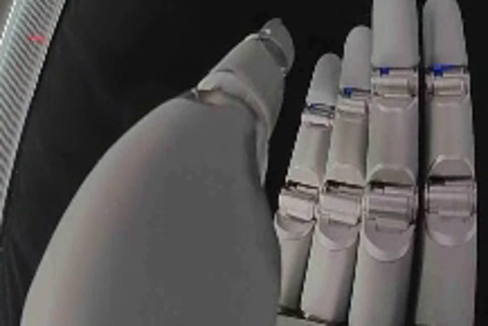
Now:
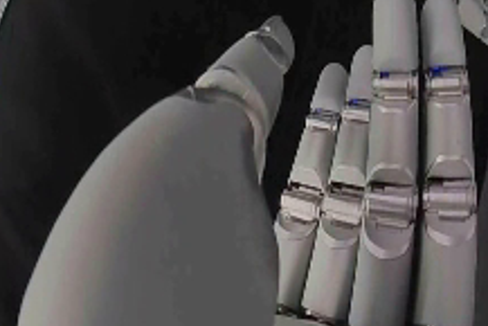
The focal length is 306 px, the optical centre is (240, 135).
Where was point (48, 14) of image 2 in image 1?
[82, 76]
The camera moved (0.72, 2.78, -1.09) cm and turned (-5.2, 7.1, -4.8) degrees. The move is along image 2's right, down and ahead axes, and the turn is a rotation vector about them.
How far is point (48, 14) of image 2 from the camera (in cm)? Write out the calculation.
Same point in image 1: (82, 76)
Lens distortion: too large to triangulate
Depth ≈ 84.2 cm
